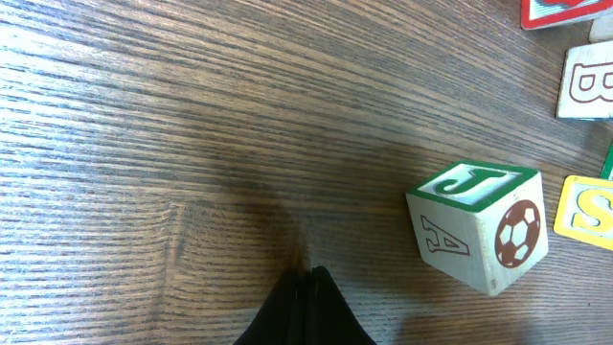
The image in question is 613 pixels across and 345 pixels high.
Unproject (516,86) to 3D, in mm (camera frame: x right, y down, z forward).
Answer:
(86, -36, 127)

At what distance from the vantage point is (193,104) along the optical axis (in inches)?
3.10

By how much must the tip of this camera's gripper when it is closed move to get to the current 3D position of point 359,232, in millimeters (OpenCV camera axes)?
(19, -13, 11)

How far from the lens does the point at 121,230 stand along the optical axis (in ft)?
0.252

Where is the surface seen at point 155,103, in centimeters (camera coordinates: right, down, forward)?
(-3.7, -1.7, 7.5)

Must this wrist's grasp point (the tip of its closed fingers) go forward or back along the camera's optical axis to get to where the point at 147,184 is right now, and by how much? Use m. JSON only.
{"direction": "back", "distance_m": 0.018}

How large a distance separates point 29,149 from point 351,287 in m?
0.098

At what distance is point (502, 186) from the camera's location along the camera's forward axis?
93 millimetres

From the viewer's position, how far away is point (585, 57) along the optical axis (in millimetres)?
128

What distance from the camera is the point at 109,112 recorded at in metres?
0.072

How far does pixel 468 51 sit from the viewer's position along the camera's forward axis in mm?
113

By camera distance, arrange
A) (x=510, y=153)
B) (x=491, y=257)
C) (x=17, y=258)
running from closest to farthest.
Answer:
1. (x=17, y=258)
2. (x=491, y=257)
3. (x=510, y=153)

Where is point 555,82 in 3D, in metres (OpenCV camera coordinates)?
(0.110, -0.040, 0.137)

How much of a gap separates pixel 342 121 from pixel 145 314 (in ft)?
0.256

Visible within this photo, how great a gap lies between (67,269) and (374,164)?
0.294 ft

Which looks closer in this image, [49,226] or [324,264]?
[49,226]

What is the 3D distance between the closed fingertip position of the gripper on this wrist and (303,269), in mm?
5

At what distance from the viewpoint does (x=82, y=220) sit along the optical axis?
0.073 metres

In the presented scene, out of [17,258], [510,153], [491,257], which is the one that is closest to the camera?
[17,258]

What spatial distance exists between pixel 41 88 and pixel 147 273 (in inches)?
1.95

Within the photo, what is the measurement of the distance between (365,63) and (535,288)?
150mm

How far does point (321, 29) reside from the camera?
89 mm

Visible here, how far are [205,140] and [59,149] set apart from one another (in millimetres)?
32

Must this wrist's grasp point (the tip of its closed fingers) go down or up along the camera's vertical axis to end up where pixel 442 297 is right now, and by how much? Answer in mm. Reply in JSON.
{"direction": "down", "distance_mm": 18}

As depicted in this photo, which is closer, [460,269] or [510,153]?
[460,269]

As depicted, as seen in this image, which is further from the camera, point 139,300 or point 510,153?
point 510,153

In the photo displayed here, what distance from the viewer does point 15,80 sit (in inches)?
2.53
